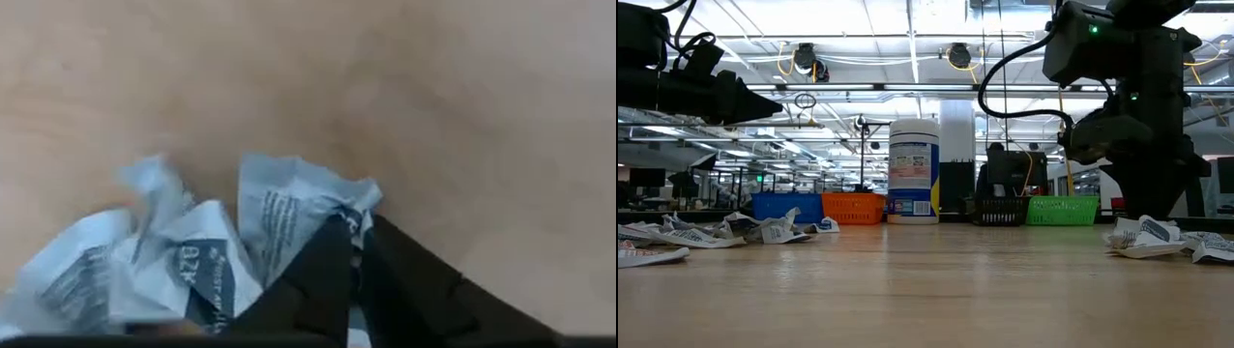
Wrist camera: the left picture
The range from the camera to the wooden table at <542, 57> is 9cm.
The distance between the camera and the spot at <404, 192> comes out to 10cm.
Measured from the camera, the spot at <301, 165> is 10cm away.
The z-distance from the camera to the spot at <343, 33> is 10cm.
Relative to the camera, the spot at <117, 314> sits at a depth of 12cm.
